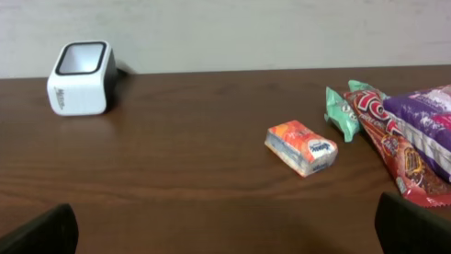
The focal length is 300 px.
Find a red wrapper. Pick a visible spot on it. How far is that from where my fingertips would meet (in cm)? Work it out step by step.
Where the fingertips would meet: pixel (218, 226), depth ≈ 9.5 cm
Red wrapper: pixel (422, 187), depth ≈ 30.9 cm
Forward = object depth - fingertip depth = 30.9 - 9.5 = 21.4 cm
Right of the fingertips ≈ 21.3 cm
Down from the fingertips ≈ 3.9 cm
Straight-line distance = sqrt(forward^2 + right^2 + down^2) = sqrt(21.4^2 + 21.3^2 + 3.9^2) = 30.4 cm
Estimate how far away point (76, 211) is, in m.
0.313
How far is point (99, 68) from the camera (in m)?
0.474
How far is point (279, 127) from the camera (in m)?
0.376
